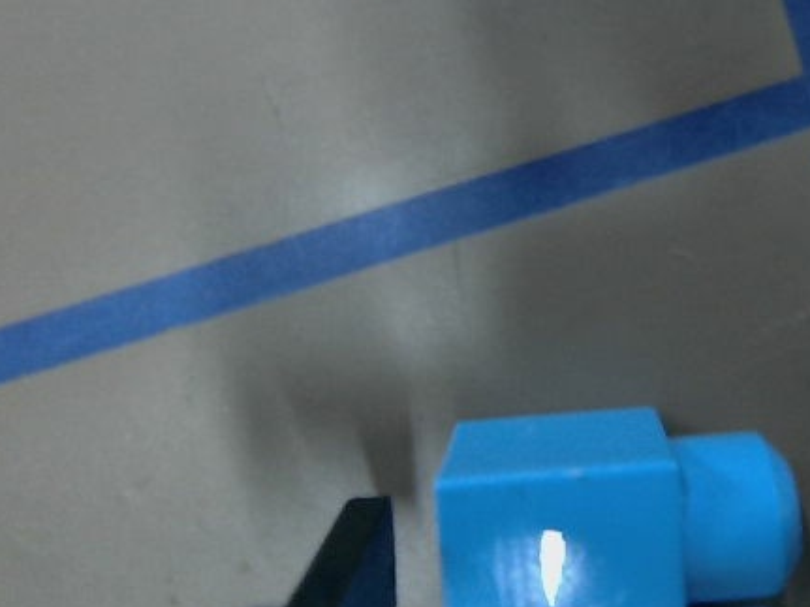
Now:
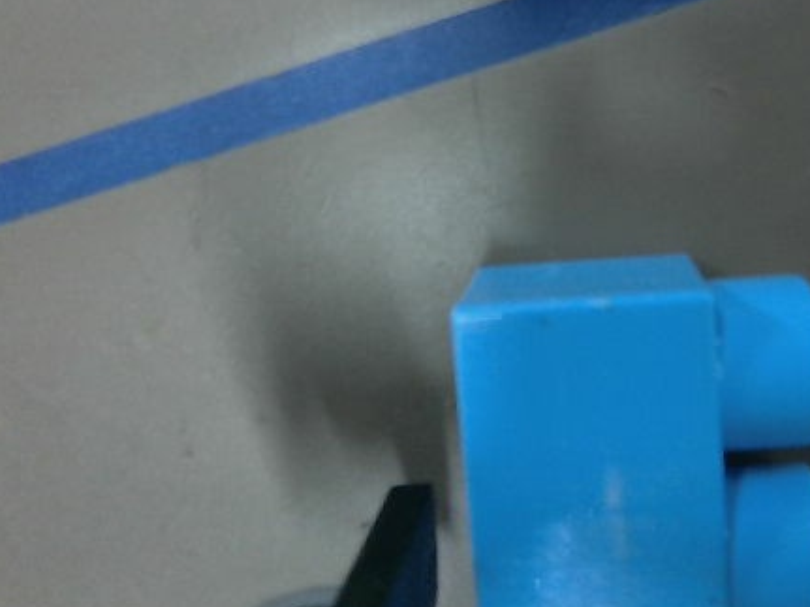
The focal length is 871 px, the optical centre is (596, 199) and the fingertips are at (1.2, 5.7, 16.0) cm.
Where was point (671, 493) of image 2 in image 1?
out of view
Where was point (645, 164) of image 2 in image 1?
[614, 323]
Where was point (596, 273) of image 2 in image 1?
[569, 433]
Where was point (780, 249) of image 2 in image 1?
[740, 399]
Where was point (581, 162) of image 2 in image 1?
[555, 322]
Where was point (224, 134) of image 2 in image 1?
[219, 298]
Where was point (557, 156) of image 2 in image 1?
[533, 317]
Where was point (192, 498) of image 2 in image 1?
out of view
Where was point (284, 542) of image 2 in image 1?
out of view
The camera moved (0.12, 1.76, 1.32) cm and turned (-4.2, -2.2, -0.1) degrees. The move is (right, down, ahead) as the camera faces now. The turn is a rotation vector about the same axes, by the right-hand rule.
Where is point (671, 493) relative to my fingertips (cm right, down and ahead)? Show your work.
Same point in image 1: out of view, so can't triangulate
Estimated depth: about 12.7 cm
Right of the camera = (x - centre x) * depth / focal length = (671 - 596) * 12.7 / 871 = 1.1 cm
Down from the camera = (y - centre y) * depth / focal length = (493 - 199) * 12.7 / 871 = 4.3 cm
Offset = (right, down, depth) - fingertips = (1.1, 4.3, 12.7) - (1.2, 5.7, 16.0) = (-0.1, -1.4, -3.3) cm
Between the fingers? no
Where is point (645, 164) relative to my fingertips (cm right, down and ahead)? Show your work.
Same point in image 1: (614, 323)
Lens distortion: small
With the camera's turn undone = (614, 323) rotated by (4.2, 2.2, 0.1) degrees = (647, 259)
Disparity in y = 259 - 164 = 95 px
Pixels from centre = 259 - 199 = 60 px
Depth = (focal length * move down - pixels from centre * move ahead) / disparity = (871 * 1.76 - 60 * 1.32) / 95 = (1532.96 - 79.2) / 95 = 1453.76 / 95 = 15.3 cm
Right of the camera = (x - centre x) * depth / focal length = (645 - 596) * 15.3 / 871 = 0.9 cm
Down from the camera = (y - centre y) * depth / focal length = (164 - 199) * 15.3 / 871 = -0.6 cm
Offset = (right, down, depth) - fingertips = (0.9, -0.6, 15.3) - (1.2, 5.7, 16.0) = (-0.3, -6.3, -0.7) cm
Between the fingers? no
